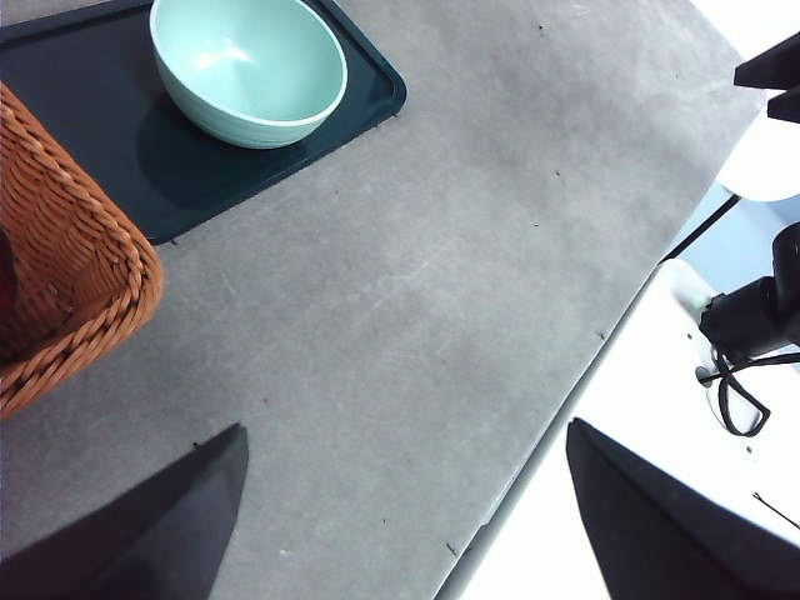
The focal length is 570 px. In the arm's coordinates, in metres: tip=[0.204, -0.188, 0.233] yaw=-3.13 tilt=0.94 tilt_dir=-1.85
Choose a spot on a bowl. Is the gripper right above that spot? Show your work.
Bowl: at (248, 69)
Going straight down, the gripper lands at: (259, 553)
Error right in the image ≈ -0.053 m
Error up in the image ≈ 0.318 m
Image right, in the arm's axes = (cos(yaw), sin(yaw)) = (cos(-3.13), sin(-3.13)) = (-1.000, -0.012)
Image up, in the arm's axes = (-sin(yaw), cos(yaw)) = (0.012, -1.000)
Move = error right × image right + error up × image up = -0.053 × (-1.000, -0.012) + 0.318 × (0.012, -1.000) = (0.057, -0.317) m
Target = tip + move = (0.204, -0.188) + (0.057, -0.317) = (0.261, -0.505) m
Length of the move = √(0.057² + (-0.317)²) = 0.322 m
Lined up (within 0.02 m)? 0.322 ≥ 0.02, so no
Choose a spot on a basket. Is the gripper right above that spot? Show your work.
Basket: at (63, 281)
Going straight down, the gripper lands at: (259, 553)
Error right in the image ≈ -0.119 m
Error up in the image ≈ 0.118 m
Image right, in the arm's axes = (cos(yaw), sin(yaw)) = (cos(-3.13), sin(-3.13)) = (-1.000, -0.012)
Image up, in the arm's axes = (-sin(yaw), cos(yaw)) = (0.012, -1.000)
Move = error right × image right + error up × image up = -0.119 × (-1.000, -0.012) + 0.118 × (0.012, -1.000) = (0.120, -0.117) m
Target = tip + move = (0.204, -0.188) + (0.120, -0.117) = (0.324, -0.305) m
Length of the move = √(0.120² + (-0.117)²) = 0.168 m
Lined up (within 0.02 m)? 0.168 ≥ 0.02, so no
